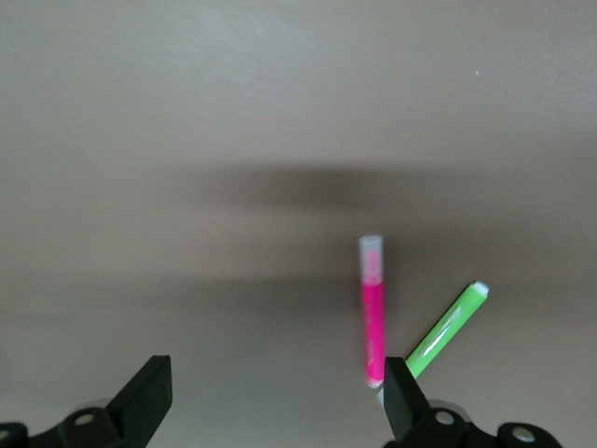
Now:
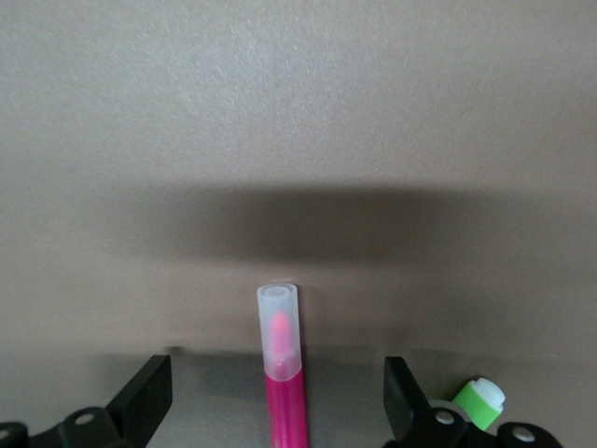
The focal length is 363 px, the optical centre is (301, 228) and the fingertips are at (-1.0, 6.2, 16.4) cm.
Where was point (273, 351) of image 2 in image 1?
[370, 269]
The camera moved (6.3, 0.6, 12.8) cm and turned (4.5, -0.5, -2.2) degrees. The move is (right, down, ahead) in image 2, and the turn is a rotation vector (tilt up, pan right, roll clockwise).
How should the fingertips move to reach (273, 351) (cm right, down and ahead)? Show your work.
Same point in image 1: (370, 269)
Lens distortion: small
Without the rotation = (370, 269) rotated by (-4.5, 0.5, 2.2) degrees = (372, 301)
Shift in x = 372 − 273 = 99 px
Pixels from centre = 372 − 301 = 71 px
Depth = (focal length × move right − pixels from centre × move ahead) ÷ shift = (363 × 6.3 − 71 × 12.8) ÷ 99 = (2286.9 − 908.8) ÷ 99 = 1378.1 ÷ 99 = 13.9 cm
Right of the camera = (x − centre x) × depth ÷ focal length = (273 − 301) × 13.9 ÷ 363 = -1.1 cm
Down from the camera = (y − centre y) × depth ÷ focal length = (351 − 228) × 13.9 ÷ 363 = 4.7 cm
Offset = (right, down, depth) − fingertips = (-1.1, 4.7, 13.9) − (-1.0, 6.2, 16.4) = (-0.1, -1.5, -2.5) cm
Between the fingers? maybe
